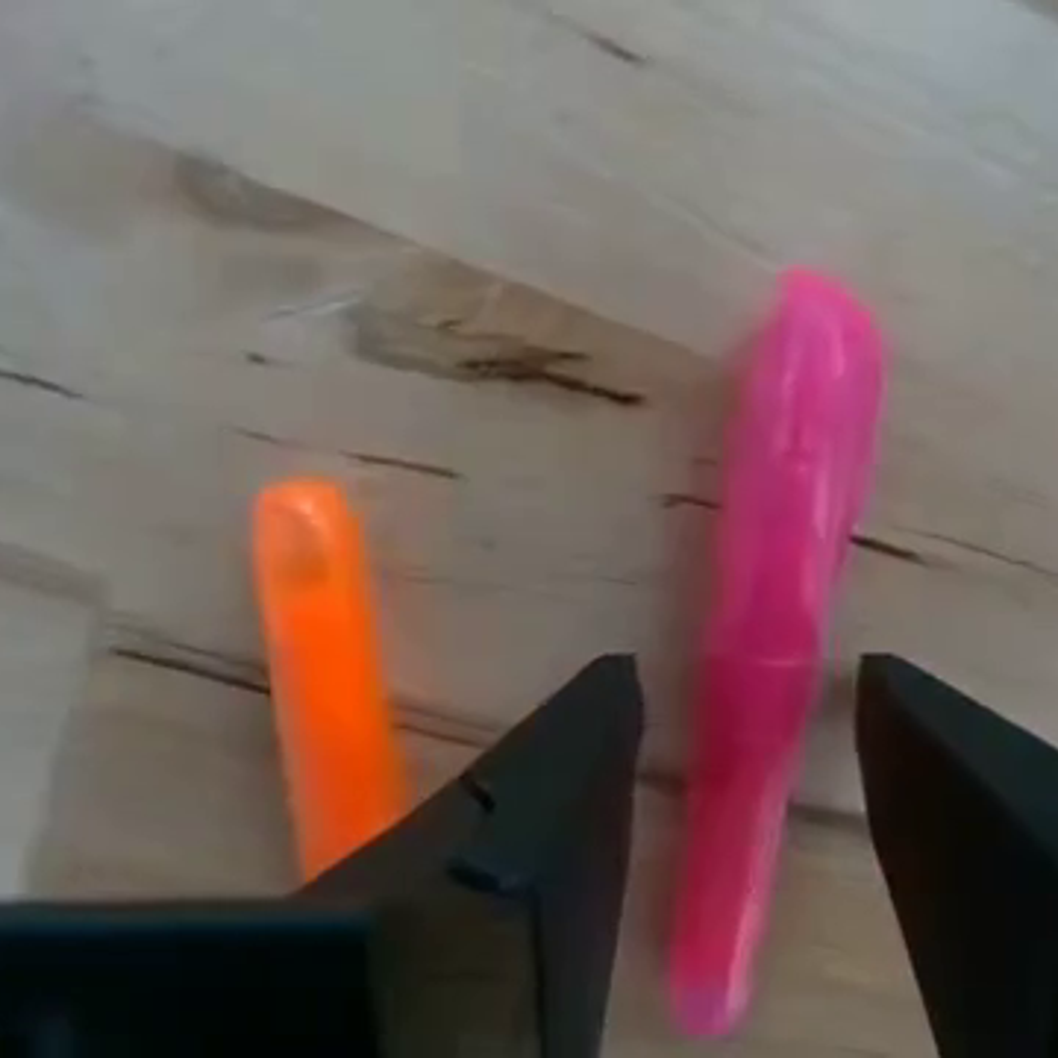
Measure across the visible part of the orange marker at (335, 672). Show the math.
Actual size ≈ 1.1 cm
Edge pixels: (270, 683), (381, 665)
Size in the image = √((381 - 270)² + (683 - 665)²) = 112 px
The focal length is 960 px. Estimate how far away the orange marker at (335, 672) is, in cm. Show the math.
Depth = focal length × actual size / size in the image = 960 × 1.1 / 112 = 9.4 cm
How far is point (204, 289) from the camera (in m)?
0.09
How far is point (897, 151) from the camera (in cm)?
9.6
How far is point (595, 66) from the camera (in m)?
0.09
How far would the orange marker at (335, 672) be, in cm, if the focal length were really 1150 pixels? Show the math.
Depth = focal length × actual size / size in the image = 1150 × 1.1 / 112 = 11.3 cm
